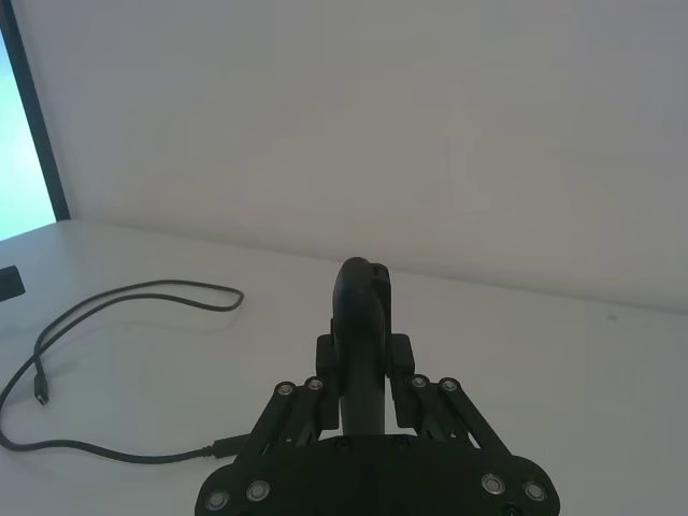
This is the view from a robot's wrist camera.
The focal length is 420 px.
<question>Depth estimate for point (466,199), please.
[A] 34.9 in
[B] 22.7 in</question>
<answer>B</answer>
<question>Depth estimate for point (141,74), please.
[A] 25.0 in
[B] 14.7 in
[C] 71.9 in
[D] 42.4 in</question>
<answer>A</answer>
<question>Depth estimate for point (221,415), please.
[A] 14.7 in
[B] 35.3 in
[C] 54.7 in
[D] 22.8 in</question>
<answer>A</answer>
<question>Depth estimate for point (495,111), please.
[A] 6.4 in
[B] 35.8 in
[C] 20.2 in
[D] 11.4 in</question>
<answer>C</answer>
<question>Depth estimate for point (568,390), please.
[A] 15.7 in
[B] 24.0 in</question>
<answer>A</answer>
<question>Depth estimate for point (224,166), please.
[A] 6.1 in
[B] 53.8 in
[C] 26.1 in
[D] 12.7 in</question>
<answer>C</answer>
